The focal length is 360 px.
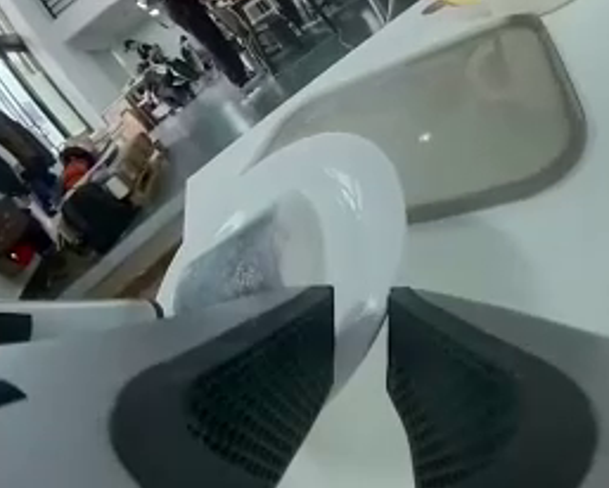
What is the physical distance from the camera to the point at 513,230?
17.9 centimetres

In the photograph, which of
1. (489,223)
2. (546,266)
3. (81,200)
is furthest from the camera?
(81,200)

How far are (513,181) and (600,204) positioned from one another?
0.176ft

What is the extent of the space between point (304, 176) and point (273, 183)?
2.1cm

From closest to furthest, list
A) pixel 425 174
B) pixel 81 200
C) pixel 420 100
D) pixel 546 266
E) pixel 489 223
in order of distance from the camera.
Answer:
pixel 546 266
pixel 489 223
pixel 425 174
pixel 420 100
pixel 81 200

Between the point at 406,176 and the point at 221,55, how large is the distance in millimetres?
3647

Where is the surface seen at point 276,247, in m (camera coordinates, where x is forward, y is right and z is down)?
(0.172, -0.013, 0.002)

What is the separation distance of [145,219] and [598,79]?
2384 mm

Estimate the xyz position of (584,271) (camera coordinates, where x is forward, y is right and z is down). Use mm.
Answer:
(142, 126, 22)

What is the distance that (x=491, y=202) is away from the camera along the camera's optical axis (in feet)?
0.649

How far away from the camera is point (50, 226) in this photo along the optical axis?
8.217 feet

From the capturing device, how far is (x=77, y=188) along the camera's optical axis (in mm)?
2196

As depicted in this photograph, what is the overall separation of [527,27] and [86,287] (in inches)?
103.26

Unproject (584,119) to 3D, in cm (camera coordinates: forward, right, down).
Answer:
(17.5, 17.6, -6.7)

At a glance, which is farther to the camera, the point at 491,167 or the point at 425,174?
the point at 425,174

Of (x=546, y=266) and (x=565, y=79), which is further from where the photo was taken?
(x=565, y=79)

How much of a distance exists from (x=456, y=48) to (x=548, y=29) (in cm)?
10.5

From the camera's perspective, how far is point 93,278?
7.372ft

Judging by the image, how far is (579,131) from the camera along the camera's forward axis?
0.566 ft

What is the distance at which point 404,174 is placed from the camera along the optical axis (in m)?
0.260

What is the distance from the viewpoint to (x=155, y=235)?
2215 mm

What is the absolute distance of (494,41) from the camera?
11.26 inches

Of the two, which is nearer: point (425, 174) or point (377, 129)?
point (425, 174)
